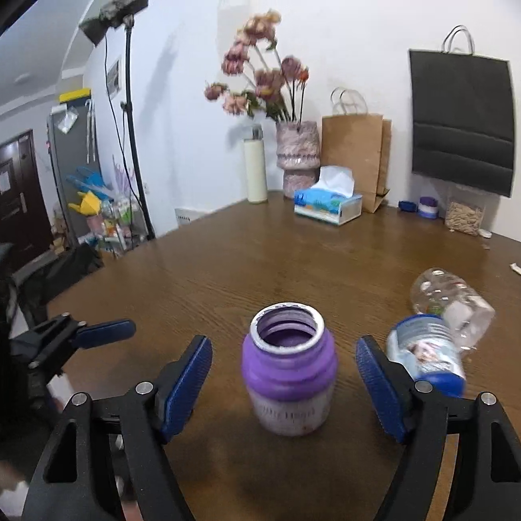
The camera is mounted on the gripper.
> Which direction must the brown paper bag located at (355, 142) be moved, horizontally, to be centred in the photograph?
left
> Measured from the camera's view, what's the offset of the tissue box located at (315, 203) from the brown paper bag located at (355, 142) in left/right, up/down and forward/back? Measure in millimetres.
118mm to the left, 188mm down, 31mm back
